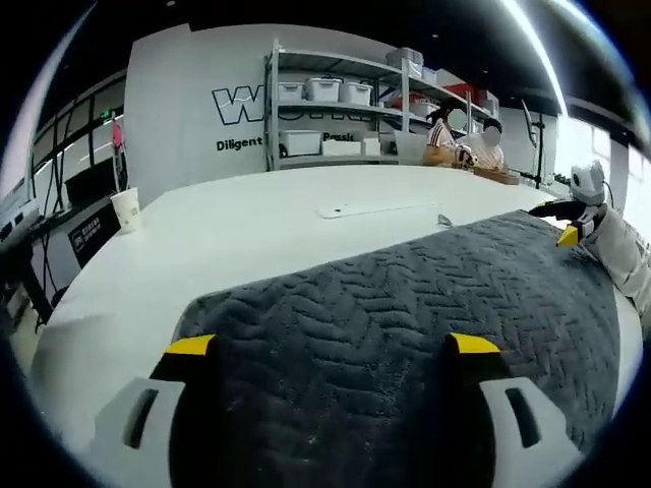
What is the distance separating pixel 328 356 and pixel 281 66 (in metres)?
2.63

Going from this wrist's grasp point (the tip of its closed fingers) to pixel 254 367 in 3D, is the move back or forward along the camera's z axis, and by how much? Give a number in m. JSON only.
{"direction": "back", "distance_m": 0.020}

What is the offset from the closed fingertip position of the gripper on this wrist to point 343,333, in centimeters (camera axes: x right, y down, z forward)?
(1.1, 0.8, 0.6)

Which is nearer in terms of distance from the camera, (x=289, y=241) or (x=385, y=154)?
(x=289, y=241)

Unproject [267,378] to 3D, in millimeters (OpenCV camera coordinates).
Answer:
(-35, 75, 98)

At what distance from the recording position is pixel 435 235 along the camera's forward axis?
0.26 metres

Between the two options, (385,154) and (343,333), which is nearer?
(343,333)

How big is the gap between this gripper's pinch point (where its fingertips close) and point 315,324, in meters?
0.02

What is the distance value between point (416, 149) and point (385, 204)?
139.6 cm

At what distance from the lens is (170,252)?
0.23 m

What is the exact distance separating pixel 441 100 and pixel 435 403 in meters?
4.04

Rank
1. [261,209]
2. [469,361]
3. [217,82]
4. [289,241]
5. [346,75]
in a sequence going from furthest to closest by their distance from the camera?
[346,75] > [217,82] > [261,209] > [289,241] > [469,361]

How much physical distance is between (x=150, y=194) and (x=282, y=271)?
2.58m

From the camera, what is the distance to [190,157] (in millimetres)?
1877

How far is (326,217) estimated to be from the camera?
0.33 metres

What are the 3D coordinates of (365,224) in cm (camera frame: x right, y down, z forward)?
(5.1, -2.8, 30.1)

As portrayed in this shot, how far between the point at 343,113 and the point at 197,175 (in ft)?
6.38

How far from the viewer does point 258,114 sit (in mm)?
2034

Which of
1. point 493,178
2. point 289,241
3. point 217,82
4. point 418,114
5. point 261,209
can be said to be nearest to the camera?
point 289,241

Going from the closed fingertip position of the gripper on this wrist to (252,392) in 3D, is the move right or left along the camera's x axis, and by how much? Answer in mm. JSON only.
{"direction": "left", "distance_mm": 39}

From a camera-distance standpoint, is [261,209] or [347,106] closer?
[261,209]

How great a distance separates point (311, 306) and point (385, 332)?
0.186 feet

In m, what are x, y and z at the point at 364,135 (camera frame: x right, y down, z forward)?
(0.423, -1.315, 2.365)

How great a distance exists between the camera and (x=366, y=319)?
5.58 inches

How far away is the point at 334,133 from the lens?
8.214ft

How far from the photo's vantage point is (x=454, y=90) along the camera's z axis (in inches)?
118.83

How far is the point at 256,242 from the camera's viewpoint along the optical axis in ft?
0.83
